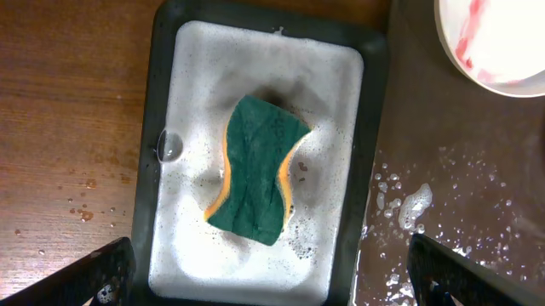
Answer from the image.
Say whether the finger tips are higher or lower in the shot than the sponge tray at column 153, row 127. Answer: In the shot, the finger tips appear lower than the sponge tray at column 153, row 127.
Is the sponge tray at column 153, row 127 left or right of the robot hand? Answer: Left, no doubt.
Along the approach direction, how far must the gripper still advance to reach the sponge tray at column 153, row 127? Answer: About 15 cm, forward only.
